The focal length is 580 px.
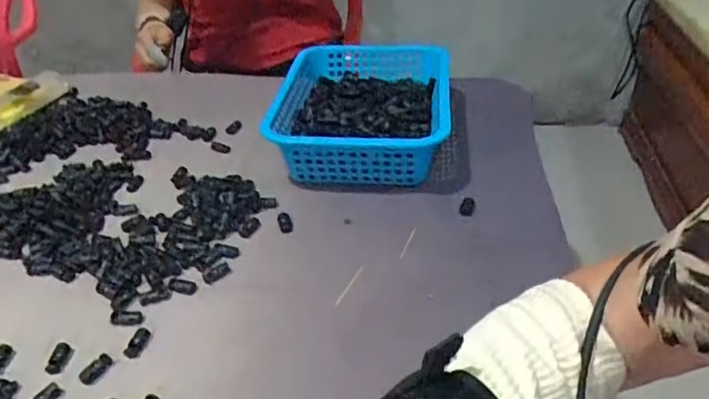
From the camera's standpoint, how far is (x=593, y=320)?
28.8 cm

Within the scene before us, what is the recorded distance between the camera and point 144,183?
727mm

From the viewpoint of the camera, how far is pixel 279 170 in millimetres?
697

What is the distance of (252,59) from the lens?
3.918 ft

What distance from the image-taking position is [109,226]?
65.3cm

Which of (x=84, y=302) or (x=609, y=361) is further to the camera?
(x=84, y=302)

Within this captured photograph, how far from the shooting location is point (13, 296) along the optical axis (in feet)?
1.88

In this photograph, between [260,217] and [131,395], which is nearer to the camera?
[131,395]

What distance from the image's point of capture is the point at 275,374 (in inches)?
19.00

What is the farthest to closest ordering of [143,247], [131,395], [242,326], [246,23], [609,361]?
[246,23]
[143,247]
[242,326]
[131,395]
[609,361]

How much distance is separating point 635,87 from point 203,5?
128.8 centimetres

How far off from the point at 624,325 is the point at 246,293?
376 millimetres

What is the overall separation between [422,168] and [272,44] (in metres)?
0.56

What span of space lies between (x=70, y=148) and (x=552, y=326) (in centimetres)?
74.3

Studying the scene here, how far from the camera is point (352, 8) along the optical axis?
4.056ft

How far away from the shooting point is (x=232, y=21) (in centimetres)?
116.6

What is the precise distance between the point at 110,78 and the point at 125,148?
0.30 m

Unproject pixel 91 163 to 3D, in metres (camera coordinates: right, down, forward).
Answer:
(-0.344, -0.047, 0.760)

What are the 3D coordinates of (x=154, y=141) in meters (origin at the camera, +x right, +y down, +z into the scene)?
(-0.282, -0.082, 0.820)

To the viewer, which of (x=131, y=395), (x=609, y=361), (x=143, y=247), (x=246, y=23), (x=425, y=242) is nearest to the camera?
(x=609, y=361)

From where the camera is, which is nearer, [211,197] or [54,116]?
[211,197]

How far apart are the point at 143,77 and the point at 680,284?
0.97 metres

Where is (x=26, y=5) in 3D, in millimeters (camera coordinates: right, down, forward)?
(-778, -460, 1379)
